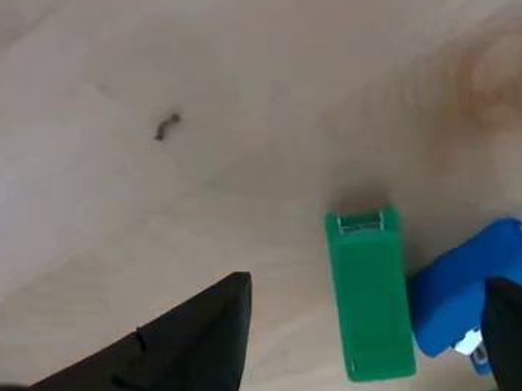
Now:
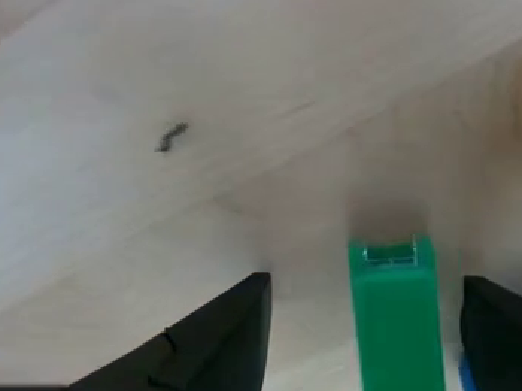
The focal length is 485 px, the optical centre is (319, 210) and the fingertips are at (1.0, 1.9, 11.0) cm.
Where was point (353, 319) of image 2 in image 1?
[331, 277]
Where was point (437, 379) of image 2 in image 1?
[404, 320]
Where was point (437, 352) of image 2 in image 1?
[403, 298]
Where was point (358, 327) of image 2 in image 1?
[336, 284]
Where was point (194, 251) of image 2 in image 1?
[190, 230]
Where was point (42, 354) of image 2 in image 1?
[52, 331]
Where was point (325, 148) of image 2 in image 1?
[301, 133]
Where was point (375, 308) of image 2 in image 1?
[349, 267]
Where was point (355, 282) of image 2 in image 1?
[332, 247]
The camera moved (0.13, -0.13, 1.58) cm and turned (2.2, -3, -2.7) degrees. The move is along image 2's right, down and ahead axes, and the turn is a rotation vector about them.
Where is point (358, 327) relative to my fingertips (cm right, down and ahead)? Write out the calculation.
Same point in image 1: (336, 284)
Lens distortion: small
Corrected for the turn = (336, 284) rotated by (-2.2, 3, 2.7) degrees = (358, 305)
Parallax in y = 305 - 327 = -22 px
Pixels from centre = 305 - 210 = 95 px
Depth = (focal length * move down - pixels from centre * move ahead) / parallax = (485 * (-0.13) - 95 * 1.58) / (-22) = (-63.05 - 150.1) / (-22) = -213.15 / (-22) = 9.7 cm
Right of the camera = (x - centre x) * depth / focal length = (358 - 319) * 9.7 / 485 = 0.8 cm
Down from the camera = (y - centre y) * depth / focal length = (327 - 210) * 9.7 / 485 = 2.3 cm
Offset = (right, down, depth) - fingertips = (0.8, 2.3, 9.7) - (1.0, 1.9, 11.0) = (-0.2, 0.4, -1.3) cm
Between the fingers? yes
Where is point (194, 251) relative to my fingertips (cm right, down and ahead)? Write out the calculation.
Same point in image 1: (190, 230)
Lens distortion: small
Corrected for the turn = (190, 230) rotated by (-2.2, 3, 2.7) degrees = (215, 243)
Parallax in x = 215 - 194 = 21 px
Pixels from centre = 215 - 319 = -104 px
Depth = (focal length * move right - pixels from centre * move ahead) / parallax = (485 * 0.13 - (-104) * 1.58) / 21 = (63.05 - (-164.32)) / 21 = 227.37 / 21 = 10.8 cm
Right of the camera = (x - centre x) * depth / focal length = (194 - 319) * 10.8 / 485 = -2.8 cm
Down from the camera = (y - centre y) * depth / focal length = (251 - 210) * 10.8 / 485 = 0.9 cm
Offset = (right, down, depth) - fingertips = (-2.8, 0.9, 10.8) - (1.0, 1.9, 11.0) = (-3.8, -1.0, -0.2) cm
Between the fingers? maybe
